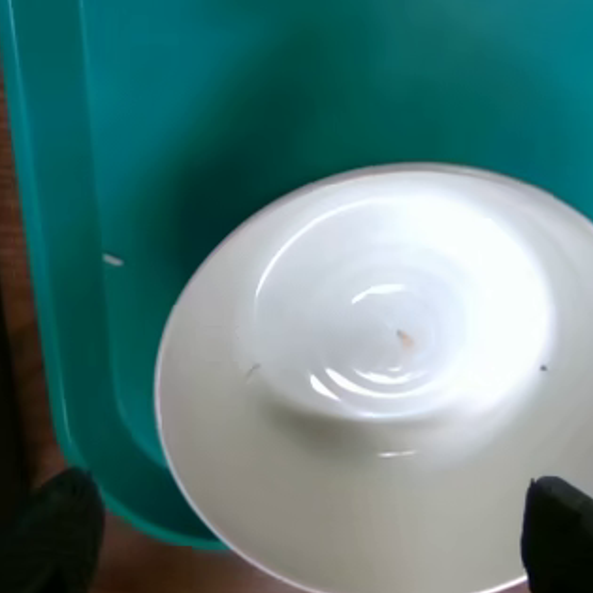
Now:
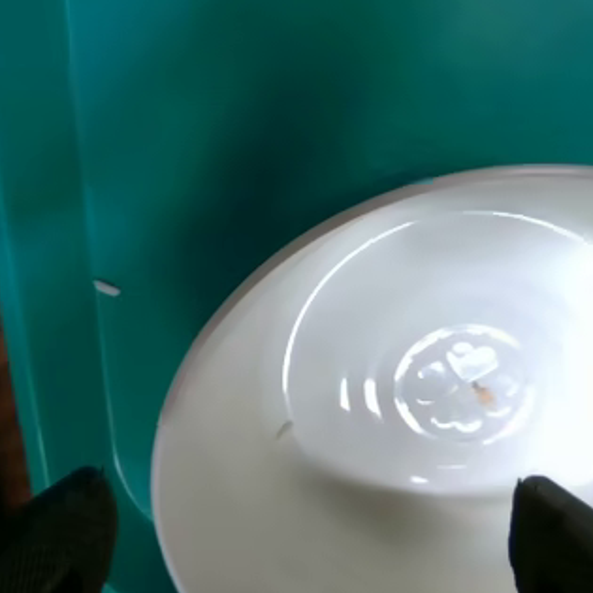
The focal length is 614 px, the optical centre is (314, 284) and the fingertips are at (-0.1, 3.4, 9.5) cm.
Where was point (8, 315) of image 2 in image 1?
[38, 286]
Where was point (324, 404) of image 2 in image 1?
[283, 350]
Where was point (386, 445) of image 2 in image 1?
[334, 382]
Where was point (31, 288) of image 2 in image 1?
[56, 260]
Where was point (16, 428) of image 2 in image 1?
[36, 377]
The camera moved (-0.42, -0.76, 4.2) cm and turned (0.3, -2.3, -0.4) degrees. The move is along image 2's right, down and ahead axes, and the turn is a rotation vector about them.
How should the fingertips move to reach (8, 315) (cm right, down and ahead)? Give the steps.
Same point in image 1: (38, 286)
Lens distortion: small
Corrected for the turn = (38, 286) rotated by (-0.3, 2.3, 0.4) degrees = (67, 287)
Disparity in x = 67 - 8 = 59 px
Pixels from centre = 67 - 314 = -247 px
Depth = (focal length * move right - pixels from centre * move ahead) / disparity = (614 * (-0.42) - (-247) * 4.2) / 59 = (-257.88 - (-1037.4)) / 59 = 779.52 / 59 = 13.2 cm
Right of the camera = (x - centre x) * depth / focal length = (8 - 314) * 13.2 / 614 = -6.6 cm
Down from the camera = (y - centre y) * depth / focal length = (315 - 284) * 13.2 / 614 = 0.7 cm
From the fingertips = (right, down, depth) - fingertips = (-6.6, 0.7, 13.2) - (-0.1, 3.4, 9.5) = (-6.5, -2.7, 3.7) cm
Between the fingers? no
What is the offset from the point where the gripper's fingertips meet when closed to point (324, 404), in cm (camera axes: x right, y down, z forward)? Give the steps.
Same point in image 1: (283, 350)
Lens distortion: small
Corrected for the turn = (283, 350) rotated by (-0.3, 2.3, 0.4) degrees = (307, 353)
Disparity in y = 353 - 404 = -51 px
Pixels from centre = 353 - 284 = 69 px
Depth = (focal length * move down - pixels from centre * move ahead) / disparity = (614 * (-0.76) - 69 * 4.2) / (-51) = (-466.64 - 289.8) / (-51) = -756.44 / (-51) = 14.8 cm
Right of the camera = (x - centre x) * depth / focal length = (324 - 314) * 14.8 / 614 = 0.2 cm
Down from the camera = (y - centre y) * depth / focal length = (404 - 284) * 14.8 / 614 = 2.9 cm
From the fingertips = (right, down, depth) - fingertips = (0.2, 2.9, 14.8) - (-0.1, 3.4, 9.5) = (0.3, -0.5, 5.3) cm
Between the fingers? no
